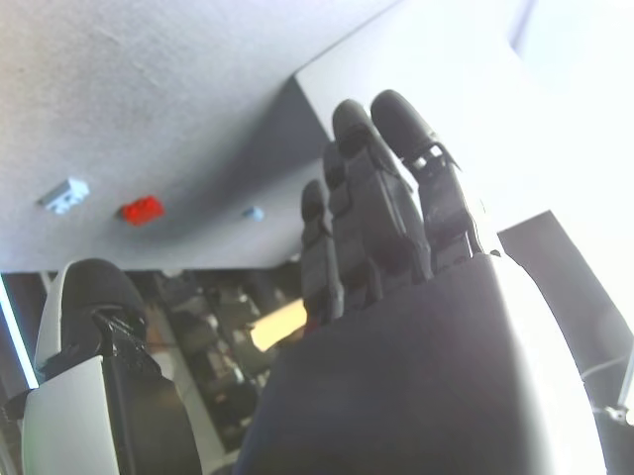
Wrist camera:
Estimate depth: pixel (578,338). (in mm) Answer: 546 millimeters
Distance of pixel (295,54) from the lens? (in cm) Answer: 25 centimeters
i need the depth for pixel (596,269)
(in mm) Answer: 524 millimeters
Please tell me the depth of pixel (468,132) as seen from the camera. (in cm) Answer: 23 centimeters
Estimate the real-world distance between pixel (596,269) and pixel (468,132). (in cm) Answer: 45 centimeters
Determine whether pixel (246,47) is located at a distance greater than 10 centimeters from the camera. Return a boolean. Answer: True
